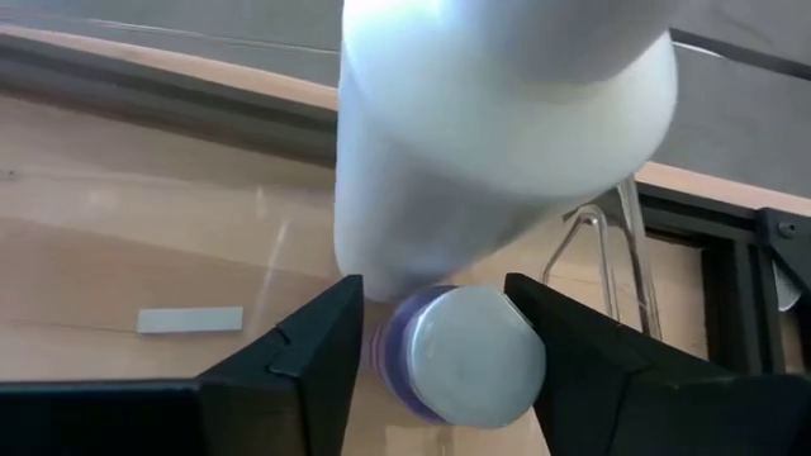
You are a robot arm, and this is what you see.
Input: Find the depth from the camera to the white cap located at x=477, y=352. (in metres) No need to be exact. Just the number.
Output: 0.08
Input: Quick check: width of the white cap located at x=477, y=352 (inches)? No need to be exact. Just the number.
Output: 1
